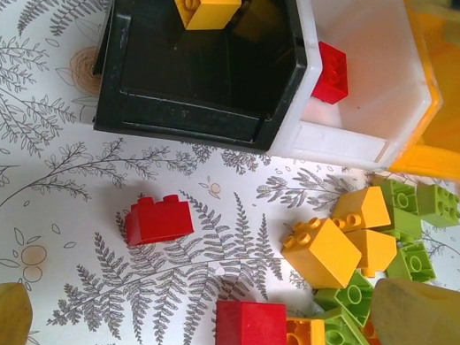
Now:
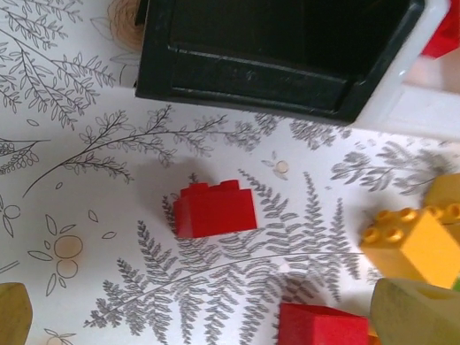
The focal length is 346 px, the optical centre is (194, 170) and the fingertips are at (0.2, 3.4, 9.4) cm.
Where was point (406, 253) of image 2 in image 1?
[313, 251]
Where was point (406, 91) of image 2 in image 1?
[304, 126]
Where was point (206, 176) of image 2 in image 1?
[152, 195]
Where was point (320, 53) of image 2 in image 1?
[242, 98]
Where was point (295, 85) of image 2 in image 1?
[220, 121]
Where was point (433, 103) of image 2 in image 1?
[326, 135]
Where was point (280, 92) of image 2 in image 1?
[209, 127]
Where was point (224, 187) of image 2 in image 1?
[166, 201]
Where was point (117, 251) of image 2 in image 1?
[76, 258]
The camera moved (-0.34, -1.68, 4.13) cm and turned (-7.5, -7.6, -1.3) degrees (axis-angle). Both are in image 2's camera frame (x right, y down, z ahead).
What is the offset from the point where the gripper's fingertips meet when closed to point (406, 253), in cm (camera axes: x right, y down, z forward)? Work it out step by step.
Same point in image 1: (313, 251)
Lens distortion: small
Without the rotation = (313, 251) rotated by (7.5, 7.6, 1.3) degrees = (362, 211)
Disparity in x = 362 - 406 = -44 px
Pixels from centre = 362 - 194 = 168 px
Depth = (focal length * move right - pixels from centre * move ahead) / disparity = (346 * (-0.34) - 168 * 4.13) / (-44) = (-117.64 - 693.84) / (-44) = -811.48 / (-44) = 18.4 cm
Right of the camera ≈ 11.4 cm
Down from the camera ≈ 4.5 cm
From the fingertips = (right, down, depth) - fingertips = (11.4, 4.5, 18.4) - (0.2, 3.4, 9.4) = (11.2, 1.1, 9.0) cm
Between the fingers? no
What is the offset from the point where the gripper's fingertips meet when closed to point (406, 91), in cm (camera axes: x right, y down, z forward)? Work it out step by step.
Same point in image 1: (304, 126)
Lens distortion: small
Without the rotation = (304, 126) rotated by (7.5, 7.6, 1.3) degrees = (362, 78)
Disparity in x = 362 - 406 = -44 px
Pixels from centre = 362 - 194 = 168 px
Depth = (focal length * move right - pixels from centre * move ahead) / disparity = (346 * (-0.34) - 168 * 4.13) / (-44) = (-117.64 - 693.84) / (-44) = -811.48 / (-44) = 18.4 cm
Right of the camera ≈ 11.4 cm
Down from the camera ≈ -4.3 cm
From the fingertips = (right, down, depth) - fingertips = (11.4, -4.3, 18.4) - (0.2, 3.4, 9.4) = (11.2, -7.7, 9.0) cm
Between the fingers? no
